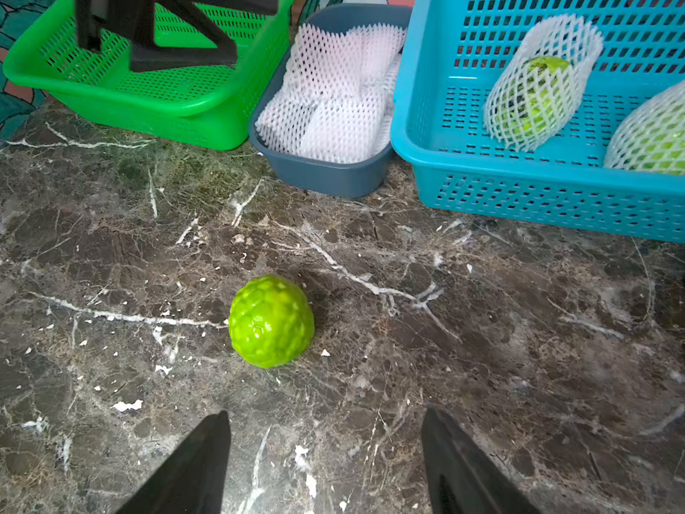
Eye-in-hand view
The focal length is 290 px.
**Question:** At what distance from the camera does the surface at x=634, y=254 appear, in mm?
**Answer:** 295 millimetres

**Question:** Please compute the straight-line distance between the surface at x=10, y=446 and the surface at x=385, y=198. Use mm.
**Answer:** 457 millimetres

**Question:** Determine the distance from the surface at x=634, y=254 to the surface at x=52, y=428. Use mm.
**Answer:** 589 millimetres

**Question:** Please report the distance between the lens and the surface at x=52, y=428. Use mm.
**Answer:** 262 millimetres

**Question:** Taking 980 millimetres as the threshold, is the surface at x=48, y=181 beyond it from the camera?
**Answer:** no

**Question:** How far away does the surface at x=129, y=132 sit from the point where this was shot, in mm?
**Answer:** 426 millimetres

